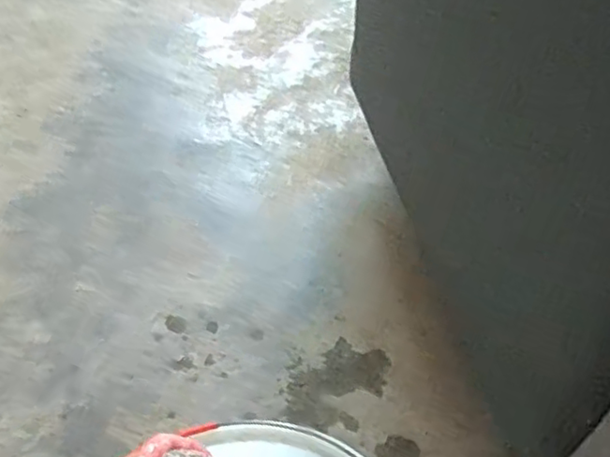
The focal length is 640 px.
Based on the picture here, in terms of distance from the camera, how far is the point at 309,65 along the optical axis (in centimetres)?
125.5

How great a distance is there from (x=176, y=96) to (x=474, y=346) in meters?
0.707

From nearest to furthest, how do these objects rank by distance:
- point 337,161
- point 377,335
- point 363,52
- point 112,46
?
point 377,335
point 363,52
point 337,161
point 112,46

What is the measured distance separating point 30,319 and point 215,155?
1.304 ft

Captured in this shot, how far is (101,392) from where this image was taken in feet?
2.542

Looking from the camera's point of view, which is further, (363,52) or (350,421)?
(363,52)

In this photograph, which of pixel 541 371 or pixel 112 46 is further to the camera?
pixel 112 46

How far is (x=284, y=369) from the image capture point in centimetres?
80.5

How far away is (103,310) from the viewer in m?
0.863

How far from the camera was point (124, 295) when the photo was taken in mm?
881

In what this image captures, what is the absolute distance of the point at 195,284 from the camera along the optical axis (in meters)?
0.894

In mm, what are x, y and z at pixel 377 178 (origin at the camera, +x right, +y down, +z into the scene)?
(114, -78, 1045)

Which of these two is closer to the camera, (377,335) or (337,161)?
(377,335)

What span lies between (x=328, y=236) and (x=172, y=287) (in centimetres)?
24.3

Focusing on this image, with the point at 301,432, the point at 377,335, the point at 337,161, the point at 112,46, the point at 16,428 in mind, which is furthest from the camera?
the point at 112,46

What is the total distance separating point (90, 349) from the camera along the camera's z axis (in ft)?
2.674

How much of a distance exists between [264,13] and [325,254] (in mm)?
665

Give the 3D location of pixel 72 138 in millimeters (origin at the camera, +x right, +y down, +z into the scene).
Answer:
(-416, -160, 1145)

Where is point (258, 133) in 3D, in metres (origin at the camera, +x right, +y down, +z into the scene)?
(-0.082, -0.161, 1.115)

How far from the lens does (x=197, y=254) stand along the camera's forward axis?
93.2 centimetres

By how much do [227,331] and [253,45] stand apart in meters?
0.678

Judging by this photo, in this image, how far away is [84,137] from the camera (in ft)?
3.751

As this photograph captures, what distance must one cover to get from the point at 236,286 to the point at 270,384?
0.161m
